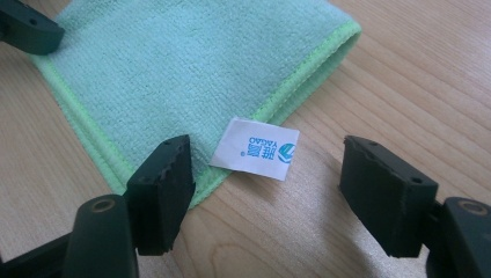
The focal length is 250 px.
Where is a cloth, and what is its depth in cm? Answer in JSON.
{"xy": [161, 67], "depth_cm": 12.6}
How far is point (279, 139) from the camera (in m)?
0.100
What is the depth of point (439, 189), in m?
0.104
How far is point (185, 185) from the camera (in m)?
0.083
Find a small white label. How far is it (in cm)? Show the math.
Location: (255, 151)
Endpoints: (220, 140), (291, 156)
Size in pixels = sqrt((291 - 220)**2 + (156 - 140)**2) = 73 px
Physical size ~ 3.0 cm
Distance = focal length * physical size / size in pixels = 250 * 3.0 / 73 = 10.3 cm
